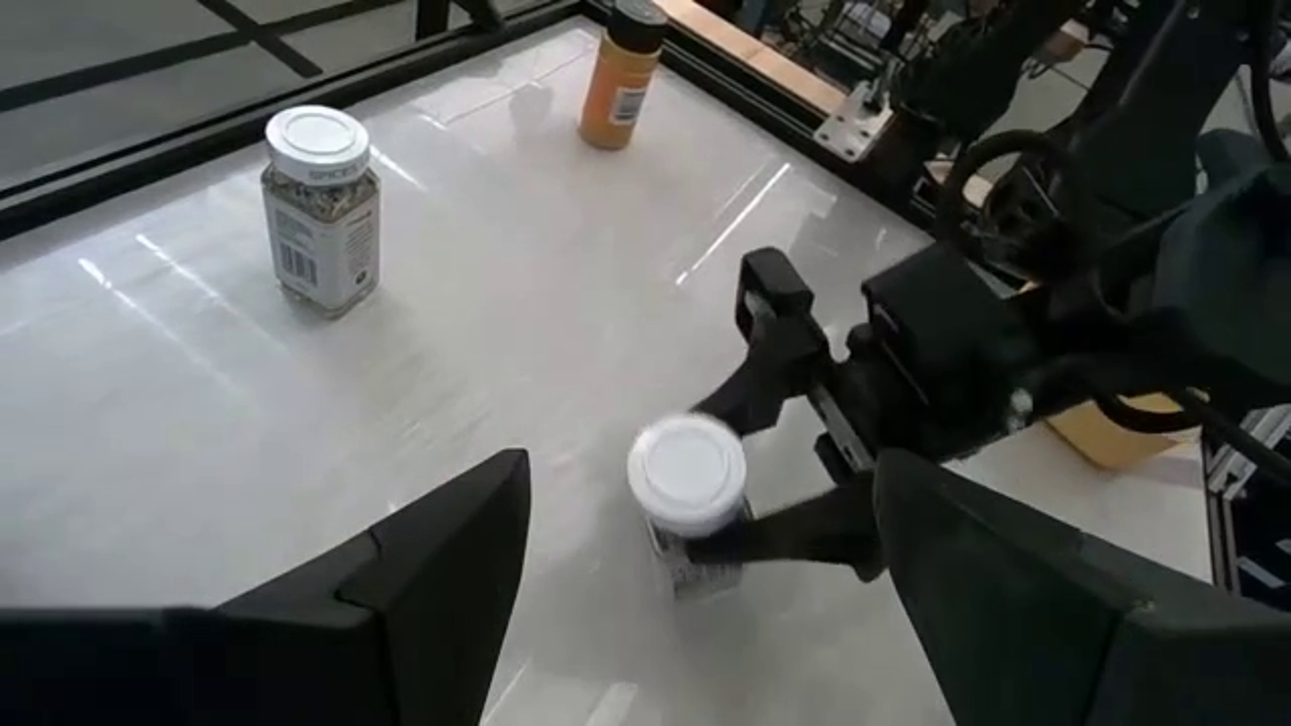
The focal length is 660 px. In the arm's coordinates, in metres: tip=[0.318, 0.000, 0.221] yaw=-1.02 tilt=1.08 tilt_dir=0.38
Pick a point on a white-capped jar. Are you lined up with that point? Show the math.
White-capped jar: pixel (319, 184)
Going straight down, the gripper lands: below the image
Error right in the image ≈ -0.135 m
Error up in the image ≈ 0.206 m
Image right, in the arm's axes = (cos(yaw), sin(yaw)) = (cos(-1.02), sin(-1.02)) = (0.523, -0.852)
Image up, in the arm's axes = (-sin(yaw), cos(yaw)) = (0.852, 0.523)
Move = error right × image right + error up × image up = -0.135 × (0.523, -0.852) + 0.206 × (0.852, 0.523) = (0.105, 0.223) m
Target = tip + move = (0.318, 0.000) + (0.105, 0.223) = (0.423, 0.223) m
Length of the move = √(0.105² + 0.223²) = 0.246 m
Lined up (within 0.02 m)? 0.246 ≥ 0.02, so no
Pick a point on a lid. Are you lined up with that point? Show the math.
Lid: pixel (315, 138)
Going straight down, the gripper lands: below the image
Error right in the image ≈ -0.141 m
Error up in the image ≈ 0.223 m
Image right, in the arm's axes = (cos(yaw), sin(yaw)) = (cos(-1.02), sin(-1.02)) = (0.523, -0.852)
Image up, in the arm's axes = (-sin(yaw), cos(yaw)) = (0.852, 0.523)
Move = error right × image right + error up × image up = -0.141 × (0.523, -0.852) + 0.223 × (0.852, 0.523) = (0.116, 0.237) m
Target = tip + move = (0.318, 0.000) + (0.116, 0.237) = (0.434, 0.237) m
Length of the move = √(0.116² + 0.237²) = 0.264 m
Lined up (within 0.02 m)? 0.264 ≥ 0.02, so no
